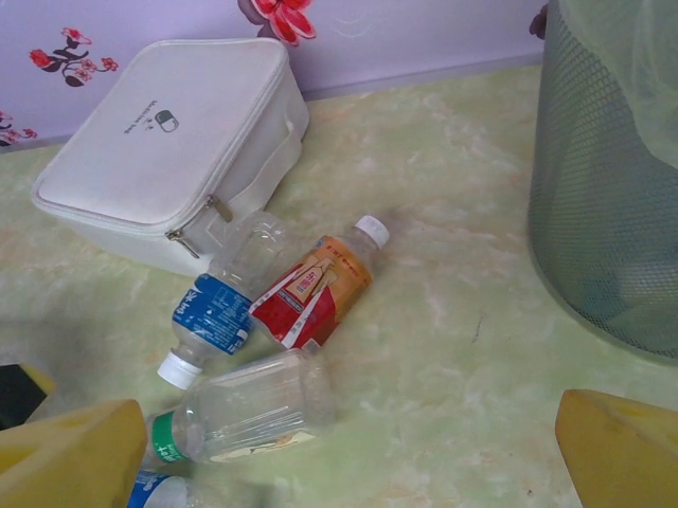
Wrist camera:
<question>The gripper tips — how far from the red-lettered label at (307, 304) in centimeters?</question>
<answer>22.5</answer>
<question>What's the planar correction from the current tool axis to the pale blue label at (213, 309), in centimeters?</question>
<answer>10.5 left, then 10.6 down</answer>
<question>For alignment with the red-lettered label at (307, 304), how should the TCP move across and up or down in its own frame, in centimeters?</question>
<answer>2.8 left, then 9.5 down</answer>
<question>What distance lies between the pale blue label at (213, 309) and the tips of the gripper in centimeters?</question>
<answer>25.9</answer>
